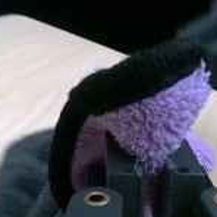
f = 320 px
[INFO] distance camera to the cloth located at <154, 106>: 8.3 cm
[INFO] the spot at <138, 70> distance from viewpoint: 8.1 cm
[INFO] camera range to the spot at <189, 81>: 8.4 cm
